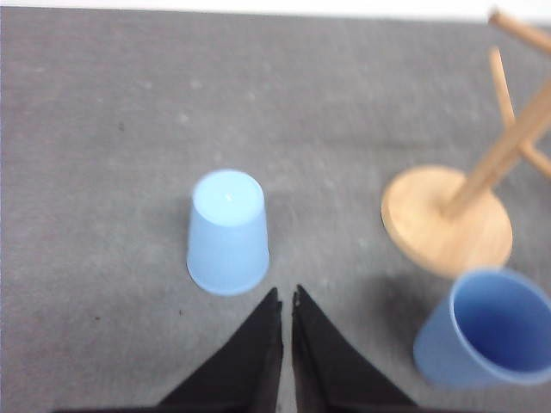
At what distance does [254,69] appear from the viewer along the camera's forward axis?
596 millimetres

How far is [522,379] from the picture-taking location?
0.261 m

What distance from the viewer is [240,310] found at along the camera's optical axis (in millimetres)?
379

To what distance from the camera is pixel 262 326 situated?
3.86 inches

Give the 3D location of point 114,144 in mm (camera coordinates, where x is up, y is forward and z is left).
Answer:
(74, 480, 209)

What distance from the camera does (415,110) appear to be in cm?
58.4

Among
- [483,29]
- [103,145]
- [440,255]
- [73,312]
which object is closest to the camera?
[73,312]

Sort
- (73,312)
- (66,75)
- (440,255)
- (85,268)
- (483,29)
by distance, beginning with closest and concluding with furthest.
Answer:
(73,312), (85,268), (440,255), (66,75), (483,29)

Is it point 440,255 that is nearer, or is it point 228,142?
point 440,255

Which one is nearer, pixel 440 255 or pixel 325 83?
pixel 440 255

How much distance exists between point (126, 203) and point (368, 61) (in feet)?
1.444

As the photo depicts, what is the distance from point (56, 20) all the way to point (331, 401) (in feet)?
2.395

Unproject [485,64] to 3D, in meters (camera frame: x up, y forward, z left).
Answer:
(0.245, 0.678, -0.342)

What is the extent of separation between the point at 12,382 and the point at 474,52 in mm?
791

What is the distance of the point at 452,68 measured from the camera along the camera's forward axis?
25.93 inches

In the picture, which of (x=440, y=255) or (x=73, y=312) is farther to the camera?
(x=440, y=255)

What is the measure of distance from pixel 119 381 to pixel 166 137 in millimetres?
288

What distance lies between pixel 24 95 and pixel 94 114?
0.096 meters

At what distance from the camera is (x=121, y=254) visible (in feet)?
1.307

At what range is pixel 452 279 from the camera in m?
0.424

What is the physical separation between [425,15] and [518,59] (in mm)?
187

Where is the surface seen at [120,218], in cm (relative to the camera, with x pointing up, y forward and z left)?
(-1.3, 42.3, 17.9)

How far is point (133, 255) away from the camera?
39.9cm
